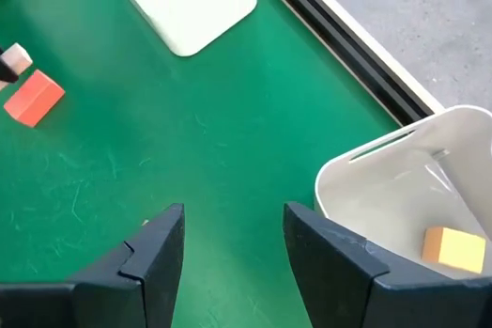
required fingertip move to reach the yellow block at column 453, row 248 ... 18.3 centimeters right, 9.0 centimeters down, 10.9 centimeters forward
